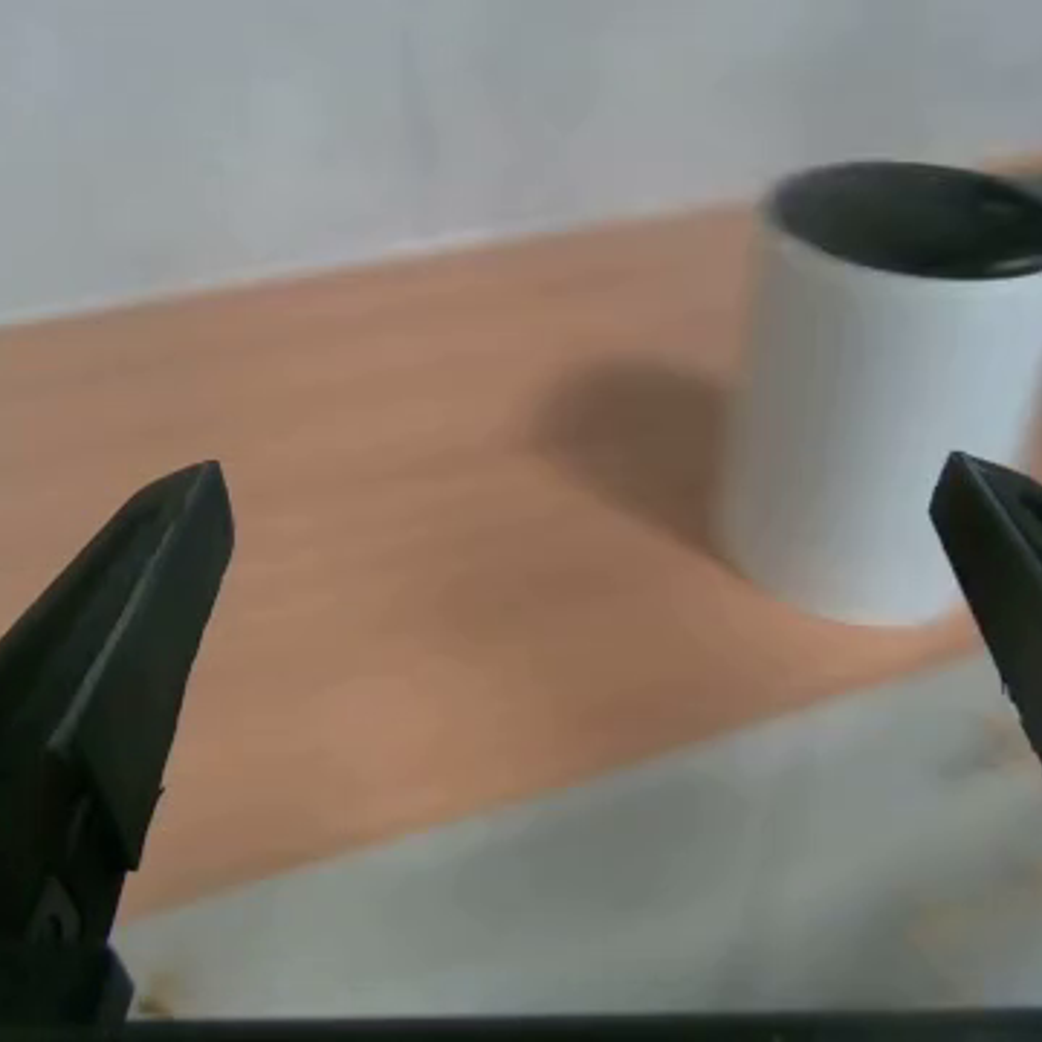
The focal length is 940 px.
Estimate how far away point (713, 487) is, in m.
0.599
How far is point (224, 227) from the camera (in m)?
0.820
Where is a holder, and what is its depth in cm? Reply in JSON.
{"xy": [901, 406], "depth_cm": 41.7}
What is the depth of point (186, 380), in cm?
71.6
